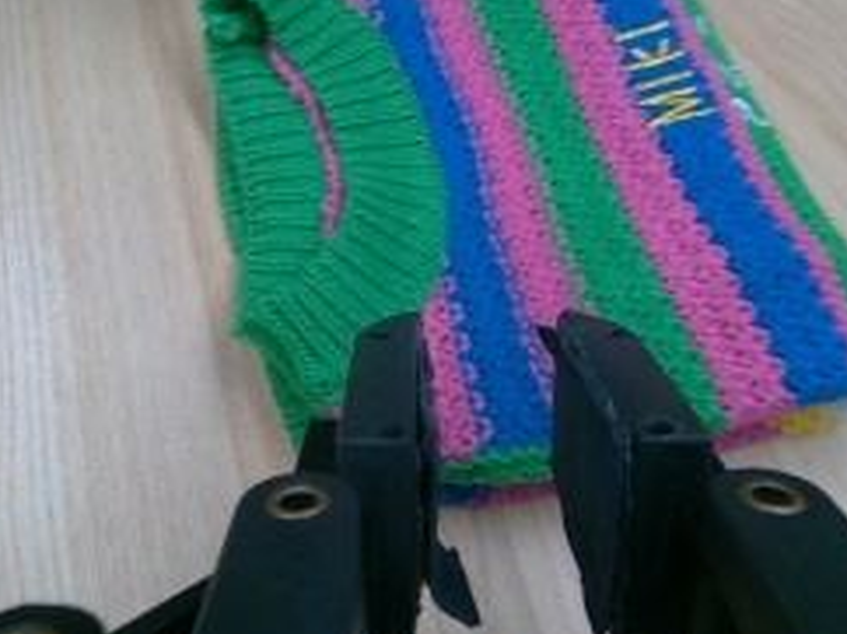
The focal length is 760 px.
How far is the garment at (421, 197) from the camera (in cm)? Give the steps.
Physical span ~ 12.6 cm
Endpoints: (231, 236), (770, 128)
Span in the image = sqrt((770 - 231)**2 + (236 - 128)**2) = 550 px
Depth = focal length * physical span / span in the image = 760 * 12.6 / 550 = 17.4 cm
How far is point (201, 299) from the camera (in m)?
0.166
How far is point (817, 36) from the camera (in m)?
0.239
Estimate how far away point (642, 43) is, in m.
0.183
